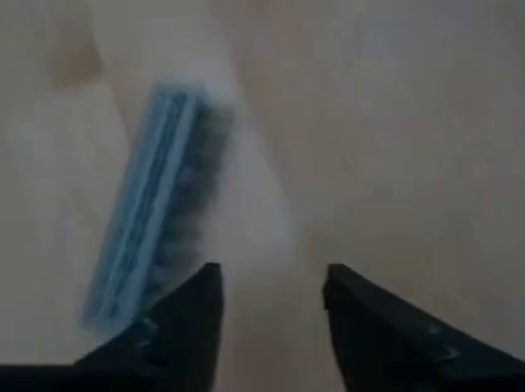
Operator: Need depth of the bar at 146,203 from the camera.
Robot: 13.4 cm.
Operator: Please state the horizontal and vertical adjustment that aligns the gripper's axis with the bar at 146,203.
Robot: Left: 4.0 cm / up: 0.9 cm.
